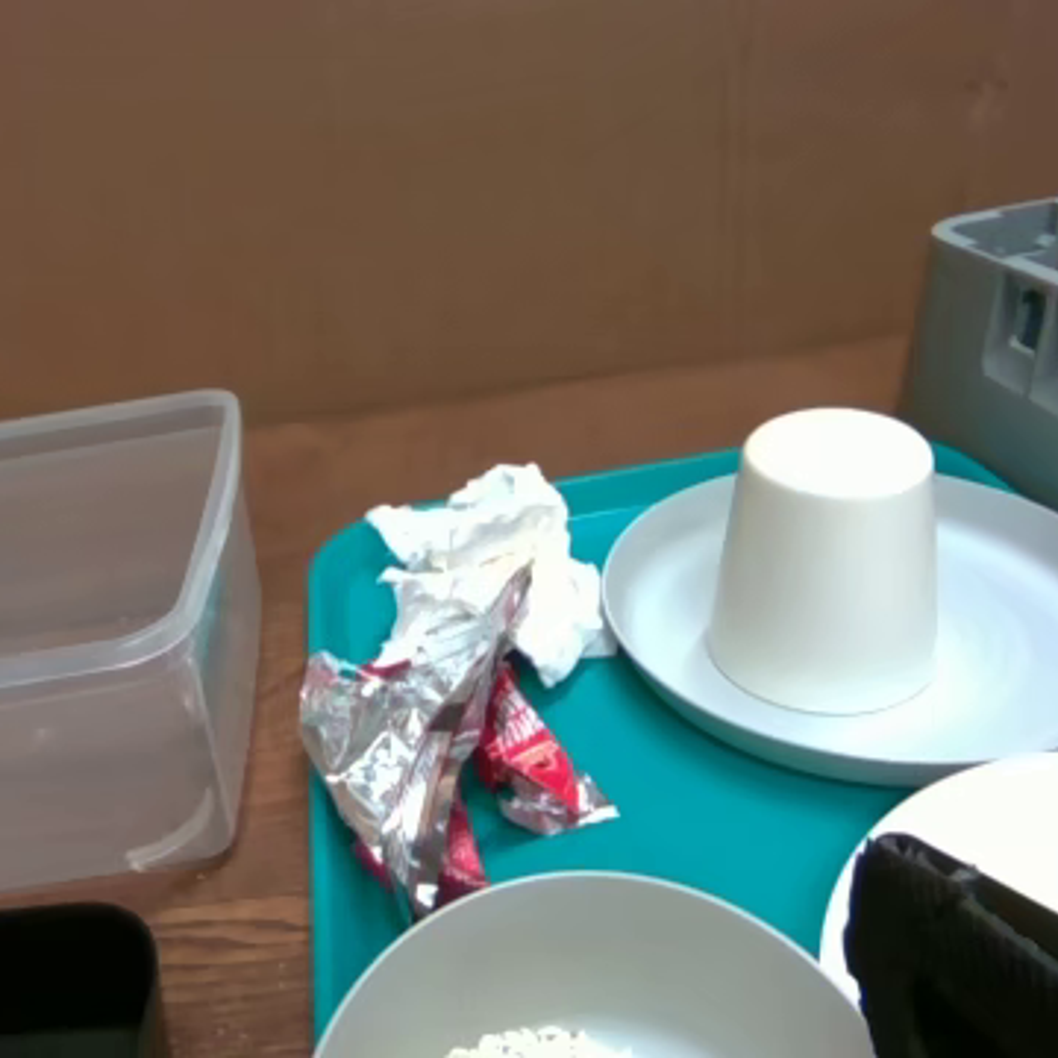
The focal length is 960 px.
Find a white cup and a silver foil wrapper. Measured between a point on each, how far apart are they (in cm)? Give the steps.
White cup: at (818, 559), depth ≈ 29.7 cm
Silver foil wrapper: at (383, 747), depth ≈ 28.7 cm
Difference across the image ≈ 14.7 cm
Depth difference = 29.7 - 28.7 = 1.0 cm
Distance = √(difference across the image² + depth difference²) = √(14.7² + 1.0²) = 14.7 cm
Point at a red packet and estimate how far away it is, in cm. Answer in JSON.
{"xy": [530, 771], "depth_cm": 30.2}
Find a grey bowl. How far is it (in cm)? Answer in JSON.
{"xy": [574, 971], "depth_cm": 23.0}
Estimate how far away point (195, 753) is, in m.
0.287
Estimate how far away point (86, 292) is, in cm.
59.5
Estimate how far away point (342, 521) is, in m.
0.501
